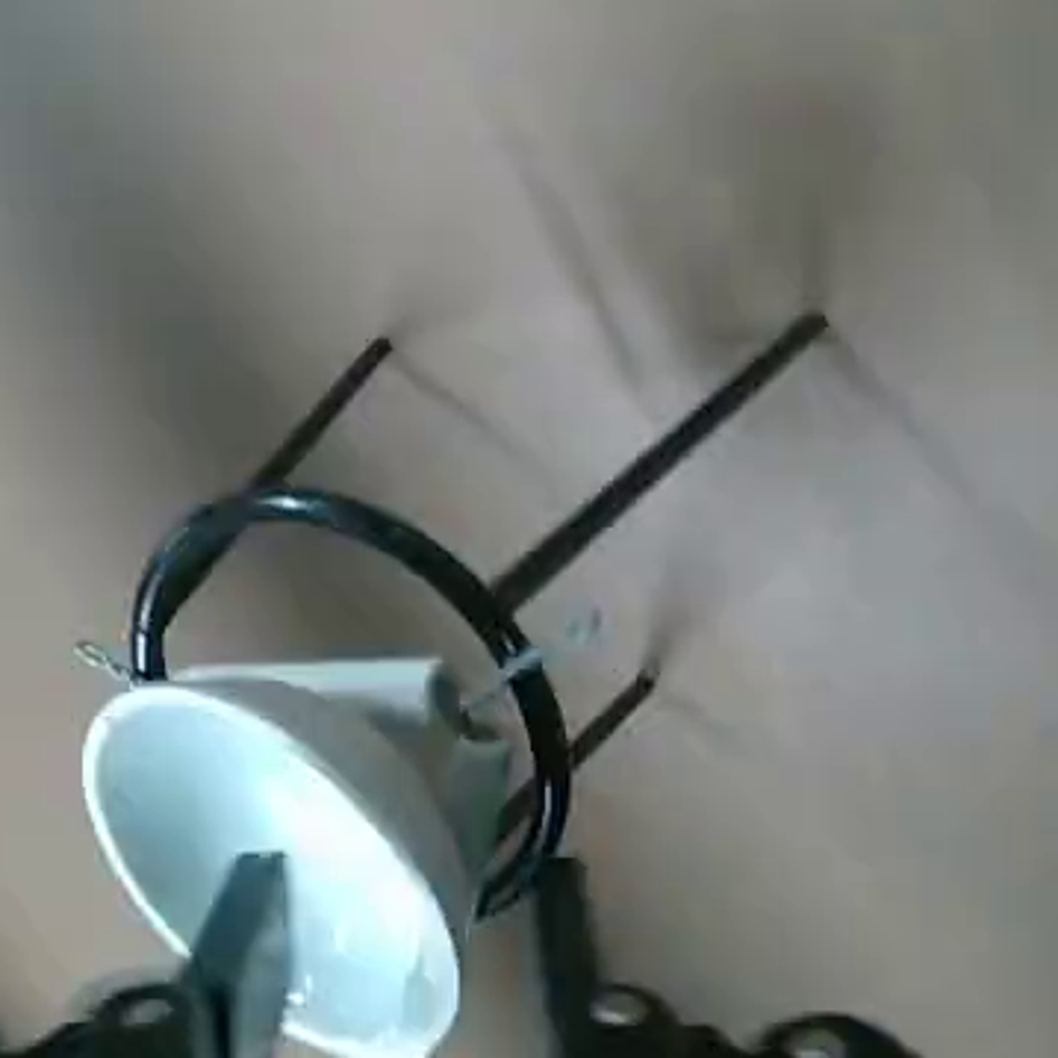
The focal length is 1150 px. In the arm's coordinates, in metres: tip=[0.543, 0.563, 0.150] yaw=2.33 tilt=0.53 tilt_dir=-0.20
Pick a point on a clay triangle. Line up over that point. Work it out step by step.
Clay triangle: at (520, 667)
Spot straight below the gripper: (448, 860)
Gap right in the picture: about 0.004 m
Gap up in the picture: about 0.025 m
Picture right, in the arm's axes = (cos(yaw), sin(yaw)) = (cos(2.33), sin(2.33)) = (-0.688, 0.725)
Picture up, in the arm's axes = (-sin(yaw), cos(yaw)) = (-0.725, -0.688)
Move = gap right * picture right + gap up * picture up = 0.004 * (-0.688, 0.725) + 0.025 * (-0.725, -0.688) = (-0.021, -0.014) m
New position = tip + move = (0.543, 0.563) + (-0.021, -0.014) = (0.522, 0.549) m
Length of the move = sqrt((-0.021)^2 + (-0.014)^2) = 0.025 m
Lined up to begin with (within 0.02 m)? 0.025 >= 0.02, so no
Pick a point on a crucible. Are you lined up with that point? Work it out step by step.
Crucible: at (361, 894)
Spot straight below the gripper: (448, 860)
Gap right in the picture: about -0.010 m
Gap up in the picture: about -0.005 m
Picture right, in the arm's axes = (cos(yaw), sin(yaw)) = (cos(2.33), sin(2.33)) = (-0.688, 0.725)
Picture up, in the arm's axes = (-sin(yaw), cos(yaw)) = (-0.725, -0.688)
Move = gap right * picture right + gap up * picture up = -0.010 * (-0.688, 0.725) + (-0.005) * (-0.725, -0.688) = (0.011, -0.004) m
New position = tip + move = (0.543, 0.563) + (0.011, -0.004) = (0.554, 0.559) m
Length of the move = sqrt(0.011^2 + (-0.004)^2) = 0.012 m
Lined up (within 0.02 m)? 0.012 < 0.02, so yes
